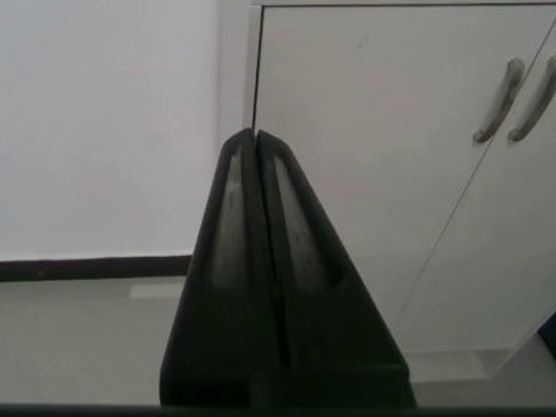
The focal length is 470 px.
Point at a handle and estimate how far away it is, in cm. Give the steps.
Position in the image: (509, 89)
Edges: (482, 142), (521, 61)
Size in the image = sqrt((521 - 482)^2 + (142 - 61)^2) = 90 px
Real size: about 9.1 cm
Distance from the camera = focal length * real size / size in the image = 470 * 9.1 / 90 = 47.5 cm
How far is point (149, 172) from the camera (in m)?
0.885
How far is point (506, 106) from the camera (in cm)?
45.5
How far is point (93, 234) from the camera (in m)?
0.997
